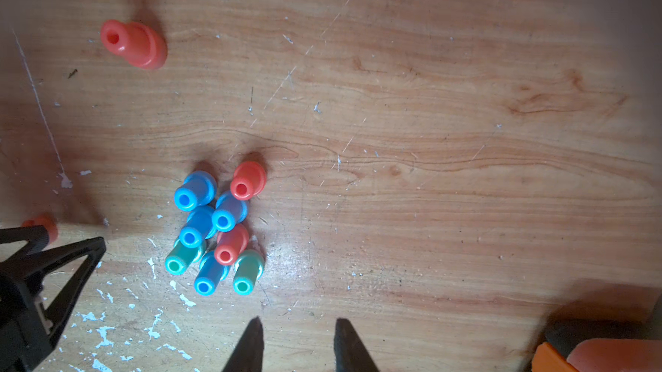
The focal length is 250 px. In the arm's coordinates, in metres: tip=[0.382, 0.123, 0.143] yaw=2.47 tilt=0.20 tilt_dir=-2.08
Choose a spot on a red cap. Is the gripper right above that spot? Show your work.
Red cap: at (131, 40)
Where the gripper would land: (306, 212)
Error right in the picture ≈ -0.107 m
Error up in the picture ≈ 0.115 m
Picture right, in the arm's axes = (cos(yaw), sin(yaw)) = (cos(2.47), sin(2.47)) = (-0.783, 0.622)
Picture up, in the arm's axes = (-sin(yaw), cos(yaw)) = (-0.622, -0.783)
Move = error right × picture right + error up × picture up = -0.107 × (-0.783, 0.622) + 0.115 × (-0.622, -0.783) = (0.012, -0.157) m
Target = tip + move = (0.382, 0.123) + (0.012, -0.157) = (0.394, -0.034) m
Length of the move = √(0.012² + (-0.157)²) = 0.157 m
Lined up (within 0.02 m)? 0.157 ≥ 0.02, so no
